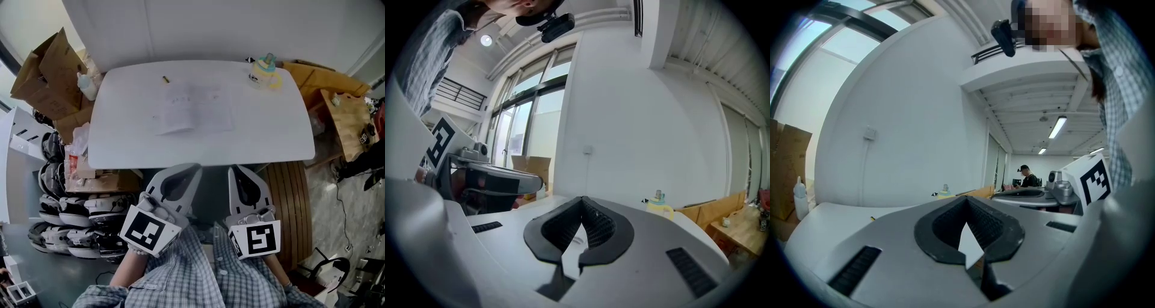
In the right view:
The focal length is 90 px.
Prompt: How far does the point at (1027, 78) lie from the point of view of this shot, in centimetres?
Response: It's roughly 110.1 cm from the lens.

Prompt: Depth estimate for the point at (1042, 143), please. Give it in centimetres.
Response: 321.7 cm.

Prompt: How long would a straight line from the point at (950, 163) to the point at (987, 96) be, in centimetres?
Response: Approximately 161.6 cm.

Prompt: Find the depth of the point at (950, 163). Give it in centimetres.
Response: Estimated at 118.2 cm.

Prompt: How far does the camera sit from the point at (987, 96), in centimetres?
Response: 174.5 cm, roughly.

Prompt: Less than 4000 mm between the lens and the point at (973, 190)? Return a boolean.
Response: true

